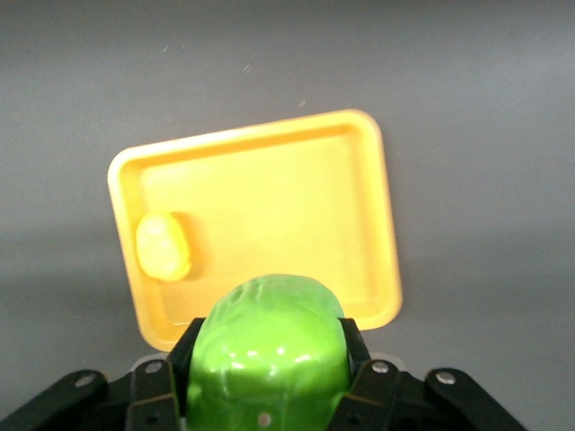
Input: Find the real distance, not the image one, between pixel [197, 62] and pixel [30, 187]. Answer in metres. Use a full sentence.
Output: Pixel [197, 62] and pixel [30, 187] sit about 0.275 metres from each other.
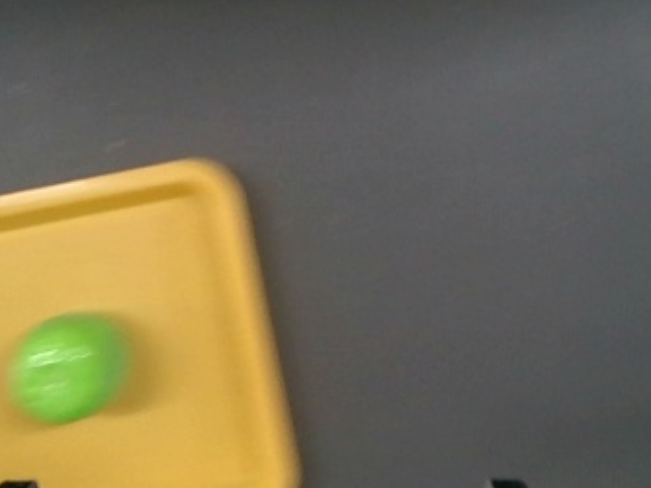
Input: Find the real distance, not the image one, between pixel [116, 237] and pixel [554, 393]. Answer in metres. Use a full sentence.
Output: Pixel [116, 237] and pixel [554, 393] sit about 0.344 metres from each other.
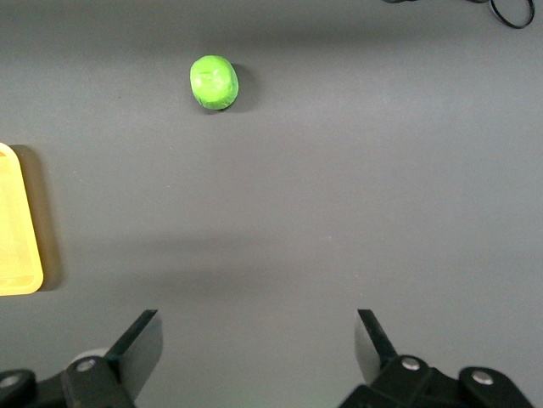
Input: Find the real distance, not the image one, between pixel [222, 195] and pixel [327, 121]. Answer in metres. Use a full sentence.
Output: Pixel [222, 195] and pixel [327, 121] sit about 0.215 metres from each other.
